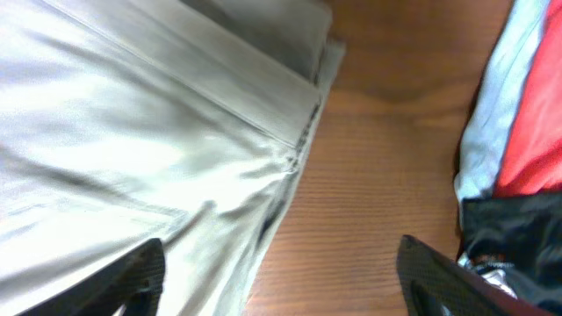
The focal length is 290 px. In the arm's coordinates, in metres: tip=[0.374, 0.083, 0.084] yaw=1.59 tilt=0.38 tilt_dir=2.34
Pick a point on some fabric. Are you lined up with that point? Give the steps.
Fabric: pixel (531, 166)
Going straight down, the gripper lands at: (236, 184)
Gap right in the image ≈ 0.244 m
Gap up in the image ≈ 0.002 m
Image right, in the arm's axes = (cos(yaw), sin(yaw)) = (cos(1.59), sin(1.59)) = (-0.019, 1.000)
Image up, in the arm's axes = (-sin(yaw), cos(yaw)) = (-1.000, -0.019)
Move = gap right * image right + gap up * image up = 0.244 * (-0.019, 1.000) + 0.002 * (-1.000, -0.019) = (-0.007, 0.244) m
Goal = tip + move = (0.374, 0.083) + (-0.007, 0.244) = (0.367, 0.327) m
Length of the move = sqrt((-0.007)^2 + 0.244^2) = 0.244 m
Lined up (within 0.02 m)? 0.244 >= 0.02, so no
